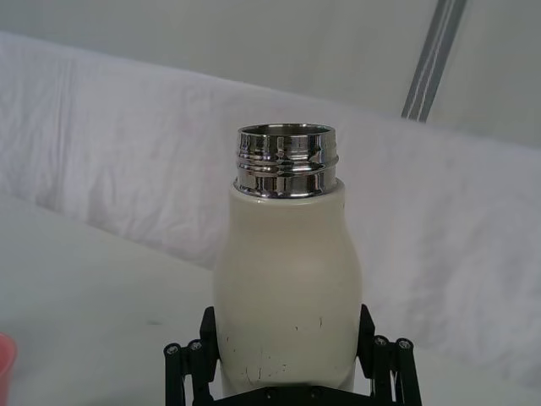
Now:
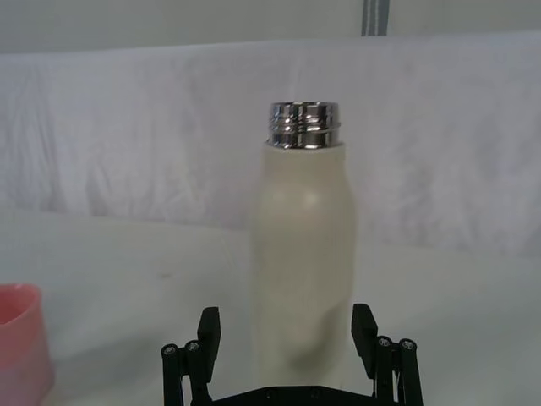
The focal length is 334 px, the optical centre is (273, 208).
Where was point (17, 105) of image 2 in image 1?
[43, 92]
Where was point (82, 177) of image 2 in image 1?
[89, 180]
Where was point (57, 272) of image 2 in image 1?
[34, 292]
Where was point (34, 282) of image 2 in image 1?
[6, 300]
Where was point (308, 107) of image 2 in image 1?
moved
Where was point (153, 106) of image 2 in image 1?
[182, 130]
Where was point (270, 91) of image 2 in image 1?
hidden
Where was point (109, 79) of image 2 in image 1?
[144, 92]
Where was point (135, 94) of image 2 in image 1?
[167, 114]
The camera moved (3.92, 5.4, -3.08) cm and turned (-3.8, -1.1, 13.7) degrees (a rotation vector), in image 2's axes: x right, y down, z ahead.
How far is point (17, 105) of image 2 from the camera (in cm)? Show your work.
In image 1: (43, 92)
Lens distortion: small
Without the rotation = (43, 92) rotated by (3.8, 1.1, -13.7) degrees = (24, 127)
Parallax in y = 127 - 105 = 22 px
Pixels from centre = 127 - 208 = -81 px
Depth = (focal length * move down - pixels from centre * move ahead) / parallax = (334 * 5.4 - (-81) * (-3.08)) / 22 = (1803.6 - 249.48) / 22 = 1554.12 / 22 = 70.6 cm
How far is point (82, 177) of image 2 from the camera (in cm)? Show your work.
In image 1: (89, 180)
Lens distortion: small
Without the rotation = (89, 180) rotated by (3.8, 1.1, -13.7) degrees = (93, 202)
Parallax in y = 202 - 177 = 25 px
Pixels from centre = 202 - 208 = -6 px
Depth = (focal length * move down - pixels from centre * move ahead) / parallax = (334 * 5.4 - (-6) * (-3.08)) / 25 = (1803.6 - 18.48) / 25 = 1785.12 / 25 = 71.4 cm
